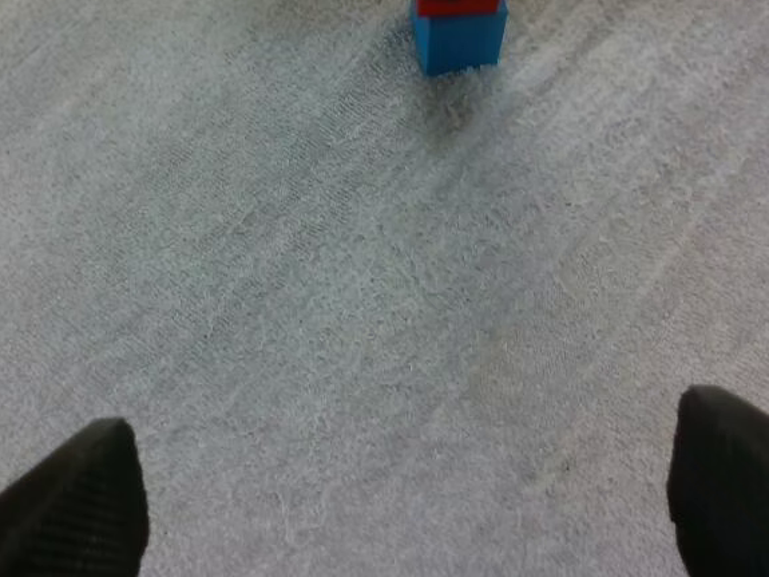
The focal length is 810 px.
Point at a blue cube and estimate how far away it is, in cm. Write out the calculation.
Location: (452, 44)
Endpoints: (415, 35), (502, 39)
Size in pixels = sqrt((502 - 415)^2 + (39 - 35)^2) = 87 px
True size ≈ 4.3 cm
Depth = focal length * true size / size in pixels = 810 * 4.3 / 87 = 40.0 cm
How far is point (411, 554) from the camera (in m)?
0.315
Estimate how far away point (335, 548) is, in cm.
32.0
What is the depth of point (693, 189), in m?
0.372
